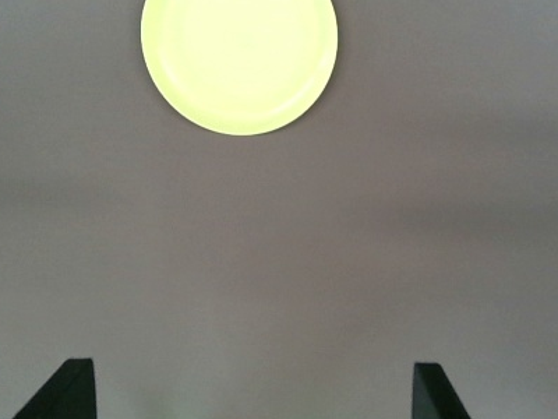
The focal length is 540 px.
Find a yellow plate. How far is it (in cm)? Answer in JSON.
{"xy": [237, 27], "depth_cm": 51.7}
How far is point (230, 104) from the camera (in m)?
0.540
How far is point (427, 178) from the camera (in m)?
0.575
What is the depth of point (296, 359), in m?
0.654
